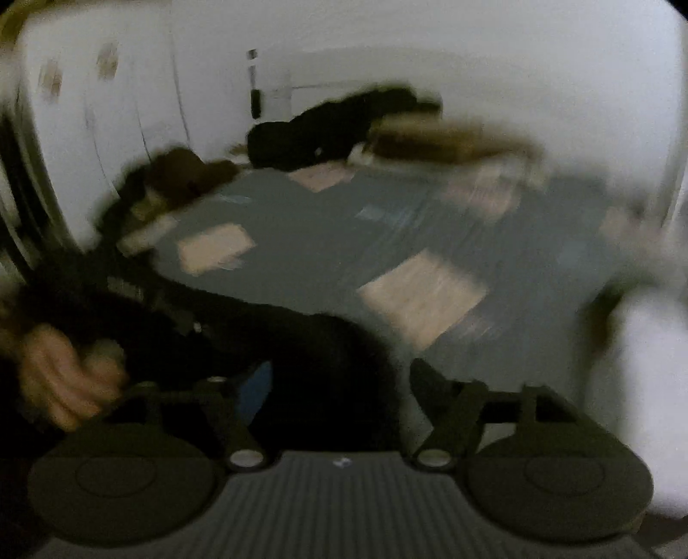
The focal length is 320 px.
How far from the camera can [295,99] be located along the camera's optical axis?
1499 millimetres

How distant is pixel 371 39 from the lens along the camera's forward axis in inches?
45.67

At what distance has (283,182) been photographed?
1093 millimetres

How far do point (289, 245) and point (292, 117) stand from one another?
4.022 ft

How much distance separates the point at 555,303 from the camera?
0.502 m

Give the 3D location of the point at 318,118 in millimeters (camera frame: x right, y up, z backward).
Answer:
(-83, 662, -1116)

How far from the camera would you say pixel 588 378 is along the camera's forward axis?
1.201ft

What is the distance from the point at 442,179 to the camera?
3.246ft

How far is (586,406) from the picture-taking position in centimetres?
33.2

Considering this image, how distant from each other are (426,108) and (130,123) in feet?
6.319

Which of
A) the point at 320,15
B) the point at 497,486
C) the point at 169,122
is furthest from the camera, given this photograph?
the point at 169,122

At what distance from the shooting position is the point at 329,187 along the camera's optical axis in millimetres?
1007

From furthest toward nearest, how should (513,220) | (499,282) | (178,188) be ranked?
1. (178,188)
2. (513,220)
3. (499,282)

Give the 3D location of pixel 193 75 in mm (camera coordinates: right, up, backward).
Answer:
(-1040, 1514, -1723)

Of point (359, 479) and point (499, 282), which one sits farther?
point (499, 282)

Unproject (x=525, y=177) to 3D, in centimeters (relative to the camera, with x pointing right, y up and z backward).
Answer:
(63.1, 38.0, -91.2)

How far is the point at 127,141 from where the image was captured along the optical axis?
166.7 centimetres

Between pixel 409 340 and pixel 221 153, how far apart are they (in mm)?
2109

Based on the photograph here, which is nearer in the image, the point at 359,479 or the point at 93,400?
the point at 359,479

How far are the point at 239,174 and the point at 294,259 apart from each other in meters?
0.780

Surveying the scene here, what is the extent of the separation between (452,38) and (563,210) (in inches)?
34.99

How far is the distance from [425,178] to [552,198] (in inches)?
17.51

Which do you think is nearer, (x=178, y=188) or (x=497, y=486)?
(x=497, y=486)
